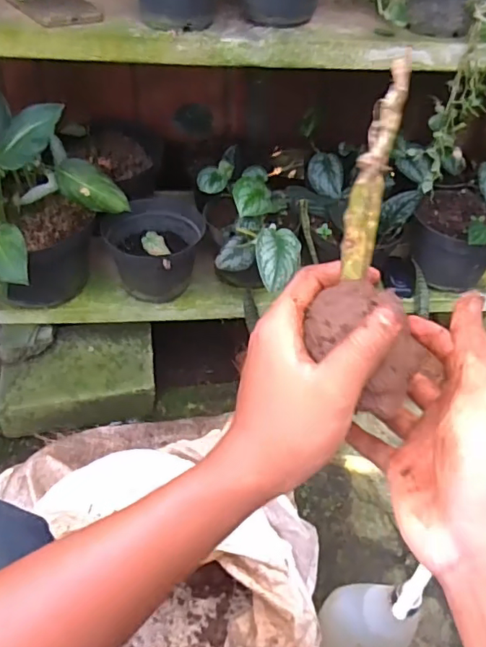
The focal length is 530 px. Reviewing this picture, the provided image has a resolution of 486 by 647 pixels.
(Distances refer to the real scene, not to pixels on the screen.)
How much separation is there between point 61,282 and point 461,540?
2.654 ft

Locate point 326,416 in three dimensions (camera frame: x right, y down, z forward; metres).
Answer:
(0.045, 0.050, 0.288)

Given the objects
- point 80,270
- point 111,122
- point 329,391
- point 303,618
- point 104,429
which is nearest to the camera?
point 329,391

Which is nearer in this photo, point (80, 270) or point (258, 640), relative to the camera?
point (258, 640)

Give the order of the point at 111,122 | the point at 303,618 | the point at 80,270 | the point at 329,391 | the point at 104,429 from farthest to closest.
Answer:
the point at 111,122
the point at 80,270
the point at 104,429
the point at 303,618
the point at 329,391

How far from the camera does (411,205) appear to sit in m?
0.89

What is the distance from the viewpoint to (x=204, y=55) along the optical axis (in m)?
0.66

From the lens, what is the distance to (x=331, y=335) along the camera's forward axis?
0.30m

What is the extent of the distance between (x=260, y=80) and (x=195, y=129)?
0.774ft

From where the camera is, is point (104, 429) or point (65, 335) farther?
point (65, 335)

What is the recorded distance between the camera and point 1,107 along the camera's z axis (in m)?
0.73

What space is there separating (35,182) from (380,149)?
2.263ft

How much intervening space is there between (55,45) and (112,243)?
35.9 cm

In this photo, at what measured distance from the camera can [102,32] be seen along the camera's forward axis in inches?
24.74

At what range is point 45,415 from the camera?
883mm

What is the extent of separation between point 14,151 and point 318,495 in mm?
655

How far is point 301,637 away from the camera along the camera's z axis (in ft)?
2.10

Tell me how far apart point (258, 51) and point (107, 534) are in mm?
596

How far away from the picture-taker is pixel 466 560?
0.26 meters

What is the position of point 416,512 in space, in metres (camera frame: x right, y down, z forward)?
(0.094, 0.103, 0.292)

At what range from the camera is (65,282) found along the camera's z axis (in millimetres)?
933

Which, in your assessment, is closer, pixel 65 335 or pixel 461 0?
pixel 461 0

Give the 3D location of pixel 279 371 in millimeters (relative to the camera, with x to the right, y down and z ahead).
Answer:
(21, 27, 306)
